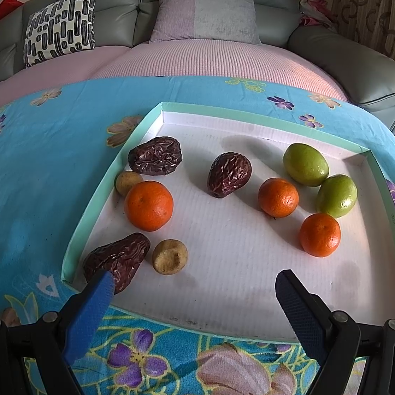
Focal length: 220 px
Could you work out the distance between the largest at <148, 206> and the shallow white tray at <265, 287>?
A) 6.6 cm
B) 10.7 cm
B)
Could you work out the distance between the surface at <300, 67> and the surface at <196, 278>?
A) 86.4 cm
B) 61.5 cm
B)
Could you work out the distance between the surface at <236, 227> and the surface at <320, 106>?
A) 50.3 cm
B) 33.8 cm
B)
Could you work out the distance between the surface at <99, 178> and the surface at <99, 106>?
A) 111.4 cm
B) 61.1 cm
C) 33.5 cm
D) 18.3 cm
D)
